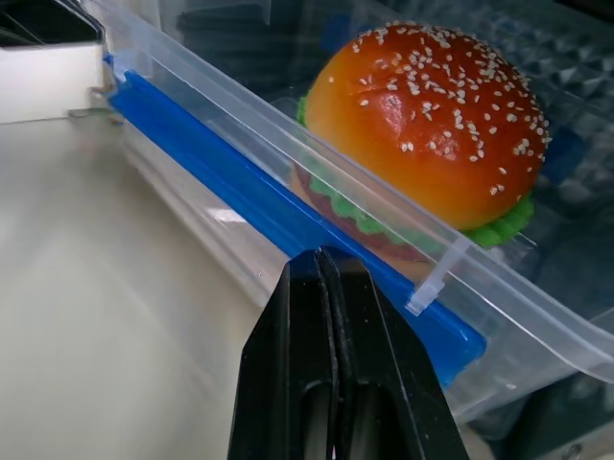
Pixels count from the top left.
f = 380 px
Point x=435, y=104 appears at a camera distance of 4.9 inches.
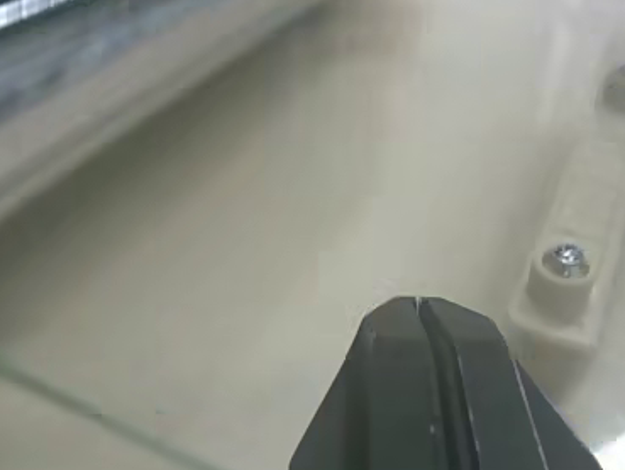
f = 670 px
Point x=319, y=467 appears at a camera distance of 2.5 inches.
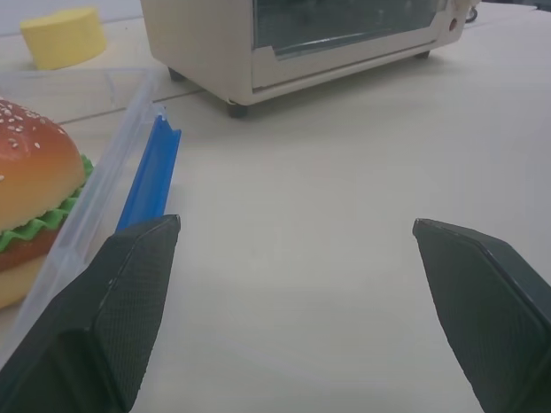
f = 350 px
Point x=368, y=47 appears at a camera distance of 12.3 inches.
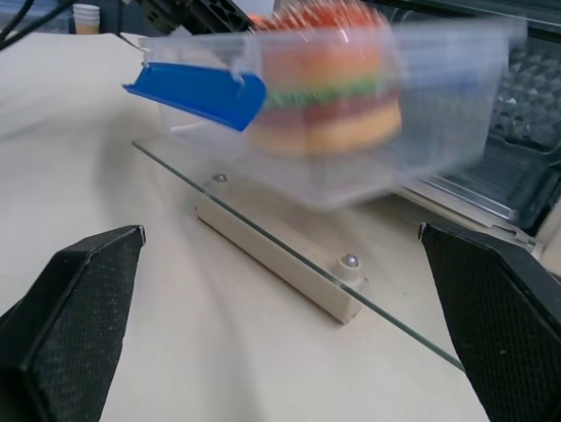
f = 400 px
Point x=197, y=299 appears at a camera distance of 8.4 inches.
